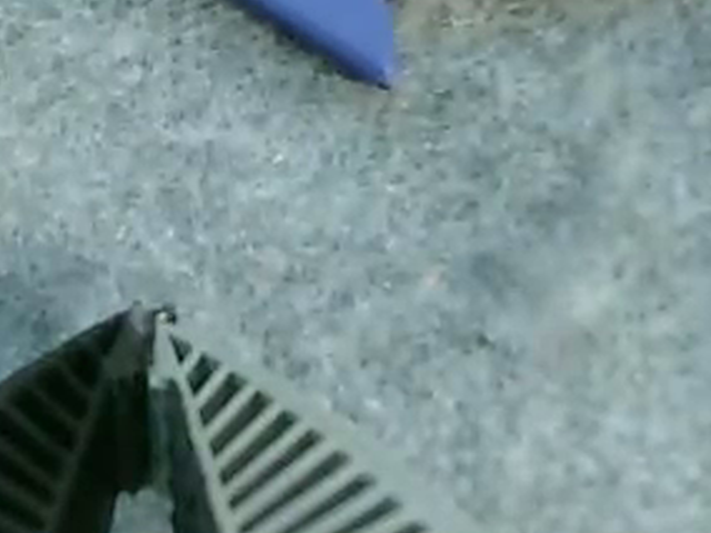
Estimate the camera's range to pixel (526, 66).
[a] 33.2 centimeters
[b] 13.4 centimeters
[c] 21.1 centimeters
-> [b] 13.4 centimeters
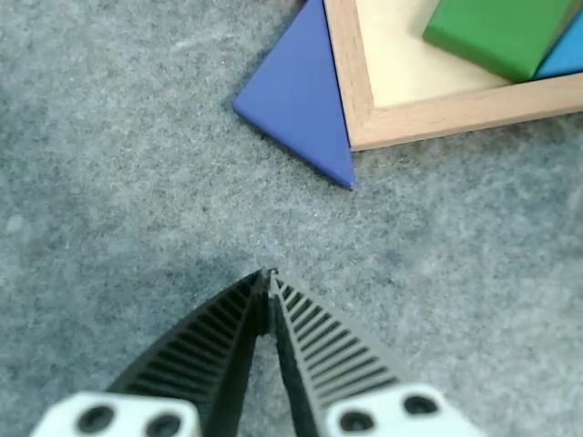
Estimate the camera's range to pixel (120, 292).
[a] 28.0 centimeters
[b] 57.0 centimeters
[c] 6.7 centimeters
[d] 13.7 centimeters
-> [d] 13.7 centimeters
